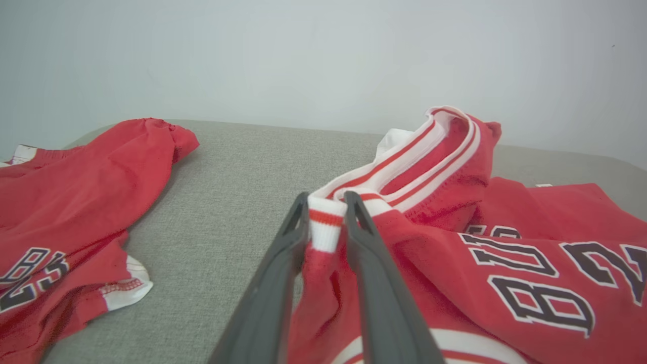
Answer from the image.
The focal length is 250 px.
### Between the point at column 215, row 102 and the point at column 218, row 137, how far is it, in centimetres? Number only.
22

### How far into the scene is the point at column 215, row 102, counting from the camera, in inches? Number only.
20

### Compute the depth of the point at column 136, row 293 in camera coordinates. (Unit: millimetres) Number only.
163

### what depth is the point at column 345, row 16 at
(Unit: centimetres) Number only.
44

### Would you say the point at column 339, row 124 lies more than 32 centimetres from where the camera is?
yep

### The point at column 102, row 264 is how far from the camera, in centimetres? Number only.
15

